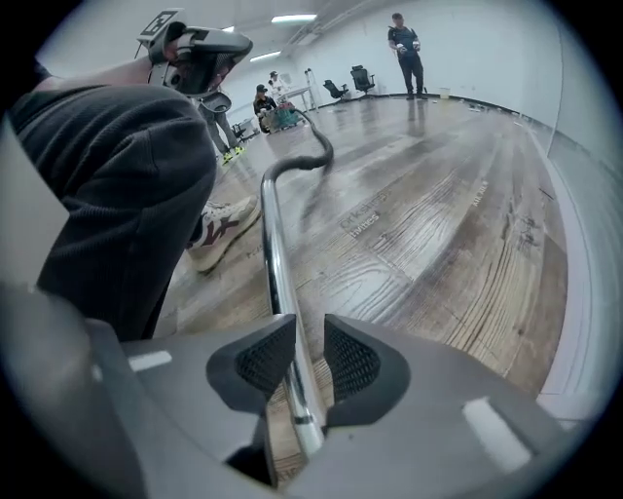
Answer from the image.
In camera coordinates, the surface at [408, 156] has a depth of four hundred twenty-three millimetres.
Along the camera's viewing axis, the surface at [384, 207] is three hundred eleven millimetres out.
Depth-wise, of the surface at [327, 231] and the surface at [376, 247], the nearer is the surface at [376, 247].
